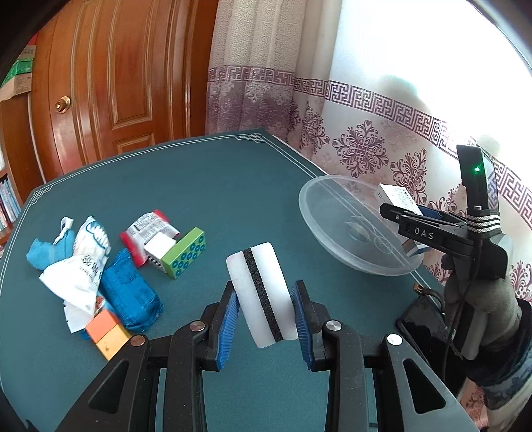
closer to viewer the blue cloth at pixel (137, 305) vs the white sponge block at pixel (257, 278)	white sponge block
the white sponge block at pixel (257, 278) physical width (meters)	0.028
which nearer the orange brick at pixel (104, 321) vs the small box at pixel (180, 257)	orange brick
